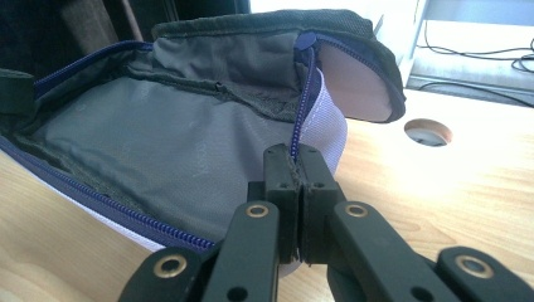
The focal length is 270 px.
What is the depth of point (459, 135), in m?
0.296
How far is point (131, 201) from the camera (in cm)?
14.1
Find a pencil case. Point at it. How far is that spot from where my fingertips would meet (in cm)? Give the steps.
Where the fingertips would meet: at (288, 166), depth ≈ 11.2 cm
Pencil case: at (144, 128), depth ≈ 18.2 cm
Forward = object depth - fingertip depth = 18.2 - 11.2 = 7.0 cm
Right of the fingertips ≈ -9.1 cm
Down from the fingertips ≈ -2.1 cm
Distance = √(forward² + right² + down²) = √(7.0² + (-9.1)² + (-2.1)²) = 11.7 cm
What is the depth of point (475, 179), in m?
0.250
